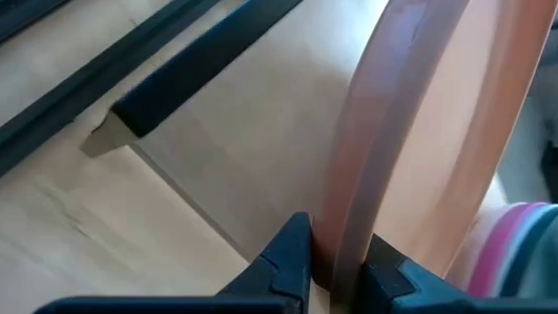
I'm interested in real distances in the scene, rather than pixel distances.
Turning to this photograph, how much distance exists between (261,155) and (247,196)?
1.8 centimetres

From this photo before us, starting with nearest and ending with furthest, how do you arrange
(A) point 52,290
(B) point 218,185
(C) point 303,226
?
(C) point 303,226 → (B) point 218,185 → (A) point 52,290

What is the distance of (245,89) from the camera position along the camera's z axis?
0.465 ft

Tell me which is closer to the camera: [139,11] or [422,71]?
[422,71]

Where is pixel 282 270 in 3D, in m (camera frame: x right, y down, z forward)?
(0.001, 0.023, 0.067)

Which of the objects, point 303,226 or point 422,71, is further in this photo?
point 303,226

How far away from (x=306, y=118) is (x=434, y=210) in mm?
91

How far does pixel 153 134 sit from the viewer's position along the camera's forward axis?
0.122 m

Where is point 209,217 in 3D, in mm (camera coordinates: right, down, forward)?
(-28, 25, 138)

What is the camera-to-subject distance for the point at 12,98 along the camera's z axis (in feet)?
0.713

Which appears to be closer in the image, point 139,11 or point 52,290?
point 52,290

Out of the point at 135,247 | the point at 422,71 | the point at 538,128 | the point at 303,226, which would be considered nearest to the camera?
the point at 422,71

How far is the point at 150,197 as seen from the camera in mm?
265

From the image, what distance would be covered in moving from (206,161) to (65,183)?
153 mm

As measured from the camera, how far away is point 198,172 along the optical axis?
13.2cm

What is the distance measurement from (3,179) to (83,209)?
4.8cm

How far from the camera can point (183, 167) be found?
12.9 centimetres

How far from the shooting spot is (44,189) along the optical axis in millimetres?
227

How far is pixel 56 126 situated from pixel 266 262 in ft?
0.703

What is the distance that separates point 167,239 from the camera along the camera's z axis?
0.272 metres

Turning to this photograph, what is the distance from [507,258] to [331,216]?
0.184 m

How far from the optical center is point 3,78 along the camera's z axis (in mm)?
216

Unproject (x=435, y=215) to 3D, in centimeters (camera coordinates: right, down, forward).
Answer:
(8.7, 3.3, 18.4)
